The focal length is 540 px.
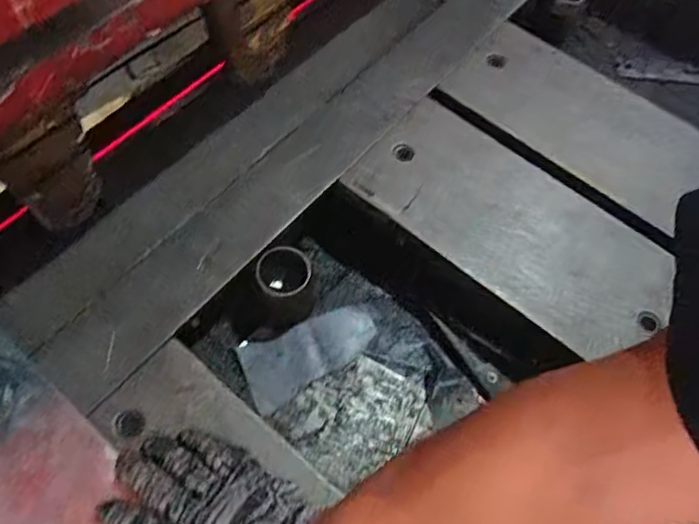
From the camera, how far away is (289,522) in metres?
0.386

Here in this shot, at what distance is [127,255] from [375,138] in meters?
0.293

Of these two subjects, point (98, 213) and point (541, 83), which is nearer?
point (98, 213)

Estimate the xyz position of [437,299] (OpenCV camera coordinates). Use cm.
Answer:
(9.4, 4.0, 58.7)

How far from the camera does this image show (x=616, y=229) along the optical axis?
1.887ft

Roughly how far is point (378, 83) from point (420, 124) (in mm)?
69

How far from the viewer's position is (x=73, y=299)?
1.610 ft

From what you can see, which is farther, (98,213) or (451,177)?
(451,177)

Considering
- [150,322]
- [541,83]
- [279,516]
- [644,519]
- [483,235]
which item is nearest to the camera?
[644,519]

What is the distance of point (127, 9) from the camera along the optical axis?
0.389 metres

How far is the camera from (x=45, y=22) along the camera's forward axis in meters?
0.346

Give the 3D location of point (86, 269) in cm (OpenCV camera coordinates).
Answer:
(-24.6, 0.7, 49.9)

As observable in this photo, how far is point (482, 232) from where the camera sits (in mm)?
572

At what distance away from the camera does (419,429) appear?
552 millimetres

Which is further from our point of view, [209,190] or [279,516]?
[209,190]

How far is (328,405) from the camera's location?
0.556 metres

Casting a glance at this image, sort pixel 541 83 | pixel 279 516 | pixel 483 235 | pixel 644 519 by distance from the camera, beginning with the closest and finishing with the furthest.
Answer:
pixel 644 519 < pixel 279 516 < pixel 483 235 < pixel 541 83

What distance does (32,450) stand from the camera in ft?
1.432

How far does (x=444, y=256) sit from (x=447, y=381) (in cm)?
13.3

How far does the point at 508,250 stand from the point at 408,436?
21.5 cm

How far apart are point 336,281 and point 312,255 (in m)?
0.042

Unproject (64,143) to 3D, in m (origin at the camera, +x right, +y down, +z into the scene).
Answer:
(-0.232, -0.096, 0.433)

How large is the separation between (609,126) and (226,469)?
59.9 cm
